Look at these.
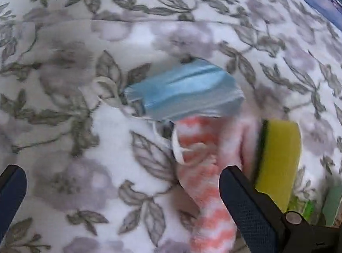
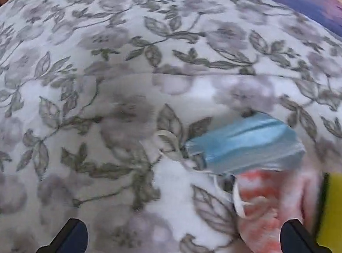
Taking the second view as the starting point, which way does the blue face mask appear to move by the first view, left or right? Left
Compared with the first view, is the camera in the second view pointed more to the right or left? Left
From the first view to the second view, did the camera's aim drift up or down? Up
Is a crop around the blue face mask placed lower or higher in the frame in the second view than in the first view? Lower
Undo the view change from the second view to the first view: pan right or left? Left
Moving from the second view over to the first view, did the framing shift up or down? Down
